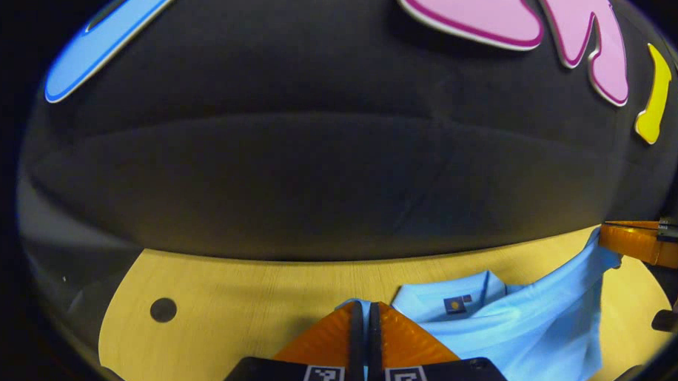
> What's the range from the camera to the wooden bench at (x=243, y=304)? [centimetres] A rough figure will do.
28 cm
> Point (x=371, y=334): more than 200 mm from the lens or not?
no
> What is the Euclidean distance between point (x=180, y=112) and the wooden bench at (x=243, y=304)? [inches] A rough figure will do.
11 in
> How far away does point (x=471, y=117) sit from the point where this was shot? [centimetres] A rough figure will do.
14 cm
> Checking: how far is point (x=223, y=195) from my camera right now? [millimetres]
188 mm
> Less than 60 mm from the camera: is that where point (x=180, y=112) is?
no
